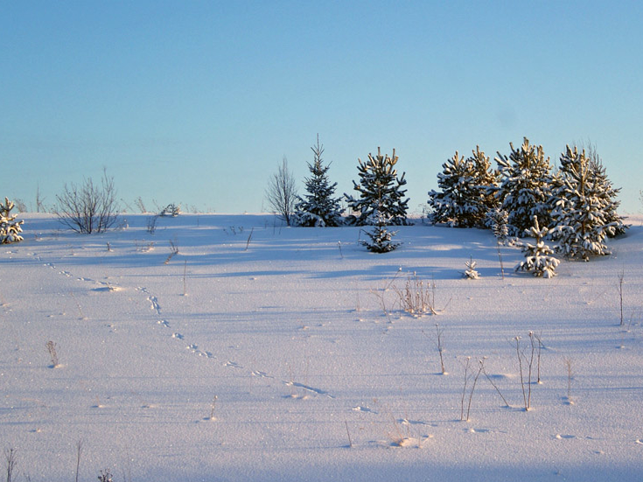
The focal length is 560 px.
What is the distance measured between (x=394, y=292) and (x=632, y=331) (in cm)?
335

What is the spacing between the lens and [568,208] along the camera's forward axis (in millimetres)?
10741

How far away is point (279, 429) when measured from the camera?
452 cm

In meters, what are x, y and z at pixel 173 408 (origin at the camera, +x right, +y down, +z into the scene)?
(-1.28, 1.46, 4.99)

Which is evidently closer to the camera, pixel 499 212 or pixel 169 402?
pixel 169 402

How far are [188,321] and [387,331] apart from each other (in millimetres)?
2657

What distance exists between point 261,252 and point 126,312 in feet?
13.6

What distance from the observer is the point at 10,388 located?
561cm

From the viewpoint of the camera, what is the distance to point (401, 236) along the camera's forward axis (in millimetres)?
13150

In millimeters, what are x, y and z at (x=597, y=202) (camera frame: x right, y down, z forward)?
(5300, -740, 10573)

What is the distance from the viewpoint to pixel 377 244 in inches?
454

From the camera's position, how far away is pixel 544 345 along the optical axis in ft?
19.9

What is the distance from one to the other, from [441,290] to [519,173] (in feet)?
18.5

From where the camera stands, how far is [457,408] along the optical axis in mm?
4728

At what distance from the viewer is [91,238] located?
14003 mm

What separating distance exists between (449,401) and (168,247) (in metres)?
9.05

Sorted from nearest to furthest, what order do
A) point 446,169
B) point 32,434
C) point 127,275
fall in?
point 32,434, point 127,275, point 446,169

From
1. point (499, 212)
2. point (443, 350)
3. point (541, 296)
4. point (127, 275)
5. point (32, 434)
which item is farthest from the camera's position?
point (499, 212)

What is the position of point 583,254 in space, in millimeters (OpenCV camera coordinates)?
(5062, 270, 10618)

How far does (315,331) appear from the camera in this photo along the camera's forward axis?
276 inches

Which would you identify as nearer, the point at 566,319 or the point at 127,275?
the point at 566,319

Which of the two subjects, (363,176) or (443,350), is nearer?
(443,350)

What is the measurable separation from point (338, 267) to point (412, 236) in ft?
10.7
